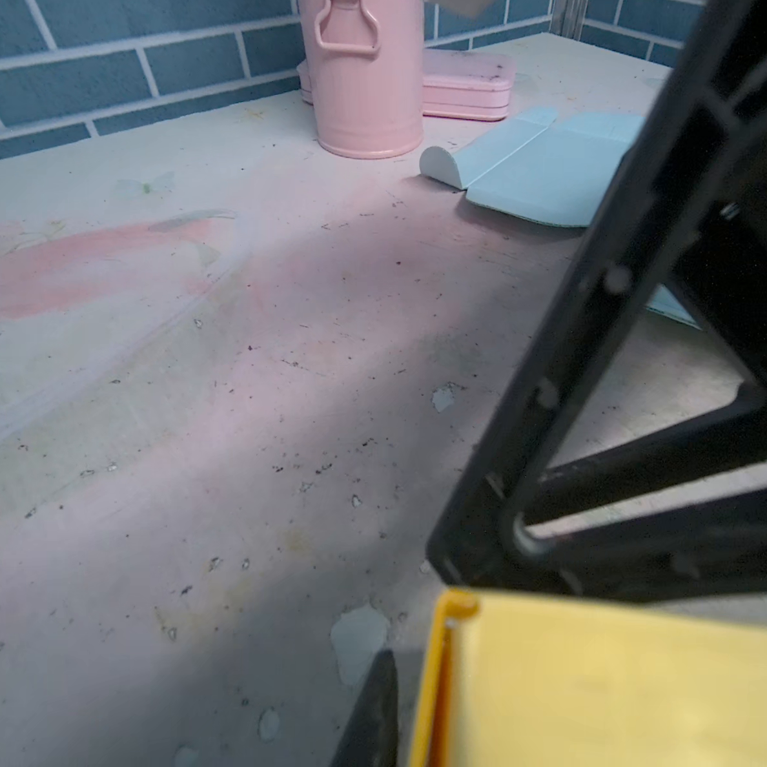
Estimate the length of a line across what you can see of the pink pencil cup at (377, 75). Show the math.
Actual span ≈ 8.5 cm
Endpoints: (310, 75), (422, 75)
Span in the image = 422 − 310 = 112 px
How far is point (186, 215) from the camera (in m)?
0.301
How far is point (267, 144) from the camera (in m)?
0.371
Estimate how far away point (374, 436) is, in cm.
18.8
